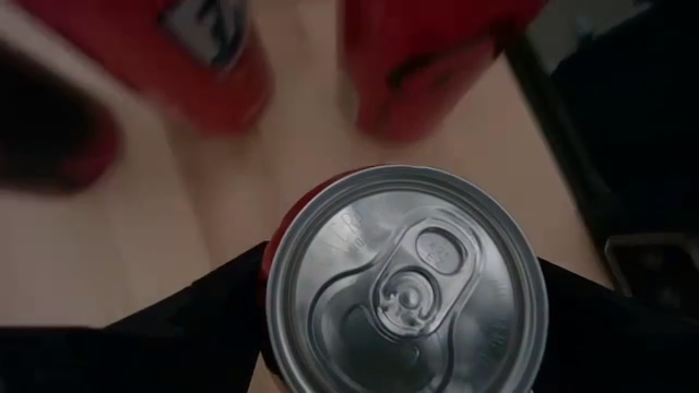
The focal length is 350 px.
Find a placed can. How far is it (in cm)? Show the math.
Position in the image: (409, 309)
Endpoints: (268, 278), (542, 278)
Span in pixels = 542 - 268 = 274 px
Real span ≈ 5.5 cm
Distance = focal length * real span / span in pixels = 350 * 5.5 / 274 = 7.0 cm
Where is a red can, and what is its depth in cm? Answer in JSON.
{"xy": [178, 47], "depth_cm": 11.2}
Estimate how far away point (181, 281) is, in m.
0.190
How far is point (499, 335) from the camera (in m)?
0.068
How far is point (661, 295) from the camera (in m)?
0.169
